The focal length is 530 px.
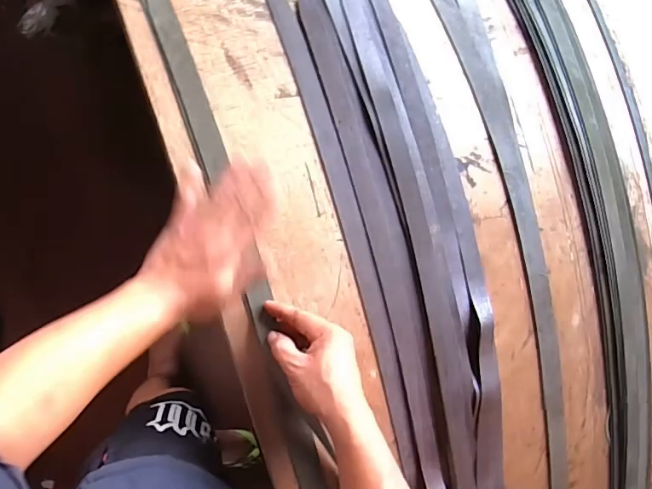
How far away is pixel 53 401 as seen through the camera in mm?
332

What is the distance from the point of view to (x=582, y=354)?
0.659m

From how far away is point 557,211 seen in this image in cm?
64.4

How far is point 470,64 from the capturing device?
60.6cm

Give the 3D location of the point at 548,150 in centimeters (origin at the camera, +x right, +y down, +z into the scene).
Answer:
(29.2, -13.2, 63.9)

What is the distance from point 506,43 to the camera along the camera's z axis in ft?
2.054

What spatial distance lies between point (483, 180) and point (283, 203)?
0.242m

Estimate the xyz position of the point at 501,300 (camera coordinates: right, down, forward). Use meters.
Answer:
(0.215, 0.060, 0.613)

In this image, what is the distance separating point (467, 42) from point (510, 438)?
499 millimetres

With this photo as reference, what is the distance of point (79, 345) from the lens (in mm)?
372

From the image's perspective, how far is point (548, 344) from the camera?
25.17 inches

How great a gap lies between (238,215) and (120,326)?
0.150m

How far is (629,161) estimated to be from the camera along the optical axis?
69.2 centimetres

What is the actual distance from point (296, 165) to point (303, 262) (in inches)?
4.04

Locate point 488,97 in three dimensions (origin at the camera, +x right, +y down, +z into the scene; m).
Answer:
(0.203, -0.185, 0.609)

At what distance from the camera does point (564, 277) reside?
64.6cm

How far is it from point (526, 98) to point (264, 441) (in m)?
0.536
